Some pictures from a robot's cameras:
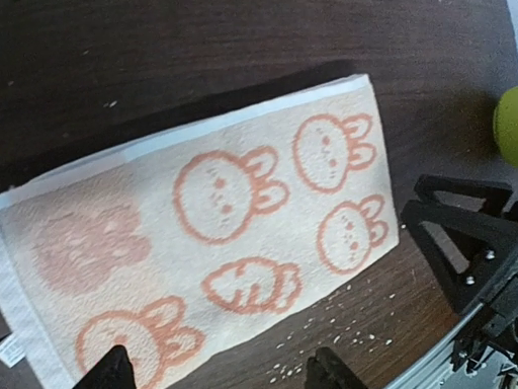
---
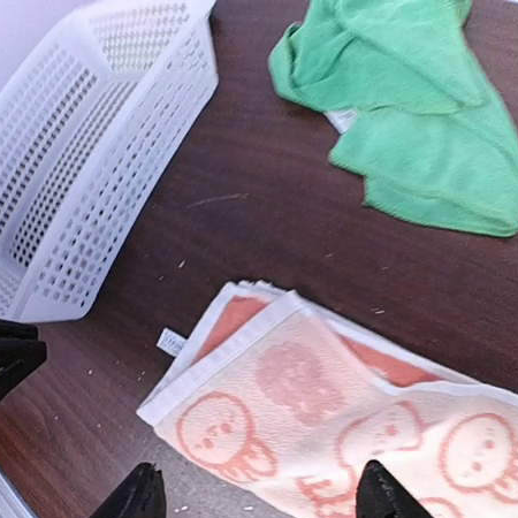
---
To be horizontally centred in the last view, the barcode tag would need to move right.
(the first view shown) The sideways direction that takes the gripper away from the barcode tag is right.
